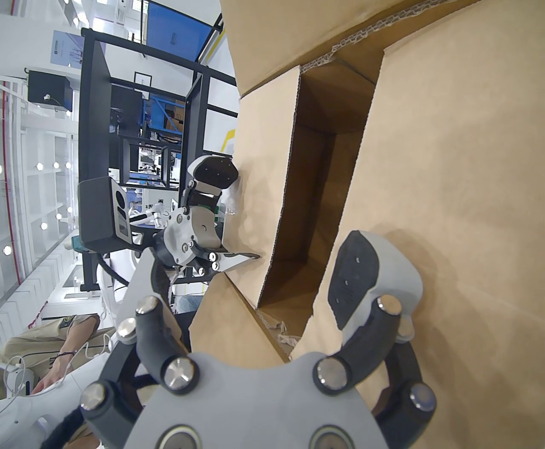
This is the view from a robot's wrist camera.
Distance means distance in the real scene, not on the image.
Please give distance of the spot at column 479, row 334 from the spot at column 405, row 387. A rough figure will do. Don't use digits.
Four centimetres

Please give distance of the spot at column 87, row 177 from the spot at column 391, row 39. A rough figure will do. Don't use digits.
Seventy-seven centimetres

Please give distance of the spot at column 115, row 57 from the spot at column 292, row 251. A rough figure will do. Don't use digits.
Three hundred seventy-five centimetres

So how far away from us is the spot at column 479, row 334 in this picture? A rough figure will do. Don't use digits.
Seven centimetres

